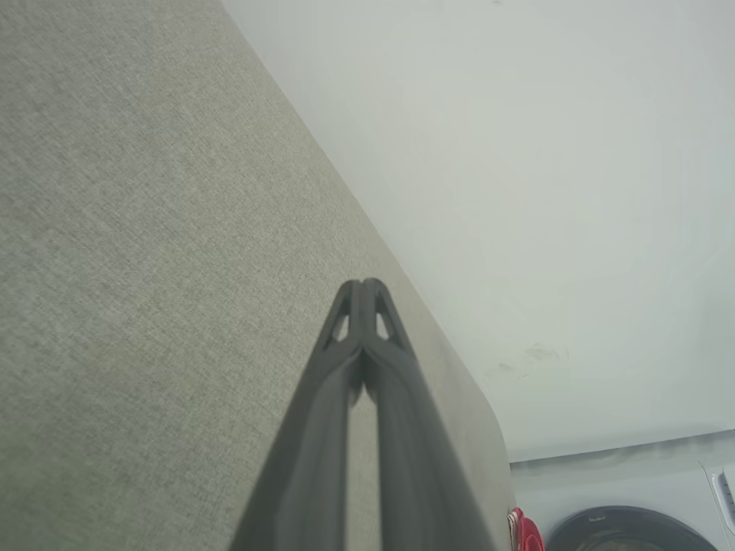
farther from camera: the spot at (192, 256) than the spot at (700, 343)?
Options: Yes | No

No

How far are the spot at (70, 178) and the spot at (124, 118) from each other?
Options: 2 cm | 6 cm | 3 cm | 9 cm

6 cm

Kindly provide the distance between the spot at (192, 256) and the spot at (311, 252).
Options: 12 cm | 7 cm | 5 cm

12 cm

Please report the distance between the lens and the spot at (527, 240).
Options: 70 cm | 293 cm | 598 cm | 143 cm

70 cm

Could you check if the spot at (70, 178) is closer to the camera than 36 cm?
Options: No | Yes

Yes

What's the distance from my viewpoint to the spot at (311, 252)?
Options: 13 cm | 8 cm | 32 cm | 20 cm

32 cm

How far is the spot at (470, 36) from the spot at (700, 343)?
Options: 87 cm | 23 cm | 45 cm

87 cm

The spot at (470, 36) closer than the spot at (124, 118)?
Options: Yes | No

No

